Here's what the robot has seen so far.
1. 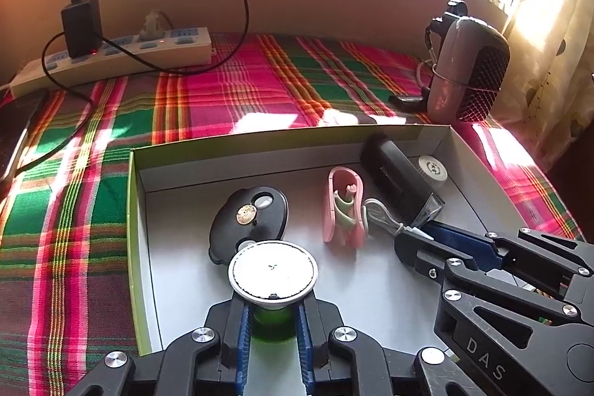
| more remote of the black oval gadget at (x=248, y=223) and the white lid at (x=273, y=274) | the black oval gadget |
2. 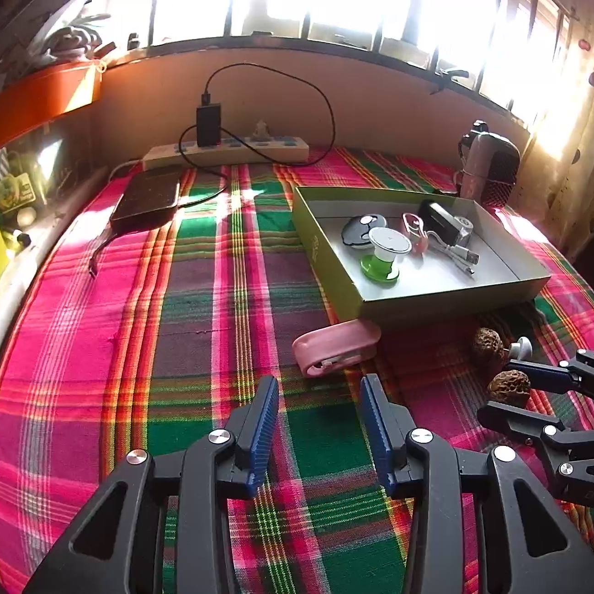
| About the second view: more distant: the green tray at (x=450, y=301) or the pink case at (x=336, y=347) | the green tray |
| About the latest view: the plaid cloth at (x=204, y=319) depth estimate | 17.0 cm |
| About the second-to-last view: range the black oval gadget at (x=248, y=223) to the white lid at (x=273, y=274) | 3.7 cm |
